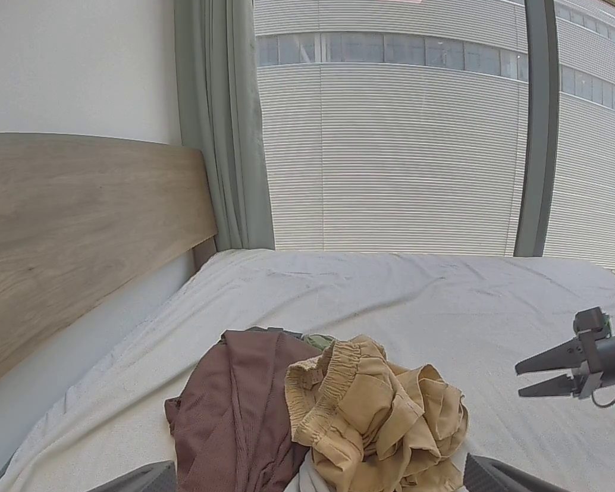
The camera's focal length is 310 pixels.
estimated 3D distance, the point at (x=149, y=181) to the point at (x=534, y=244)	5.7 feet
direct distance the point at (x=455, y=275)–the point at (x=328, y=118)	2.9 feet
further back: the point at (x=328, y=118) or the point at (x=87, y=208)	the point at (x=328, y=118)
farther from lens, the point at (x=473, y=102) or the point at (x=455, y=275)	the point at (x=473, y=102)
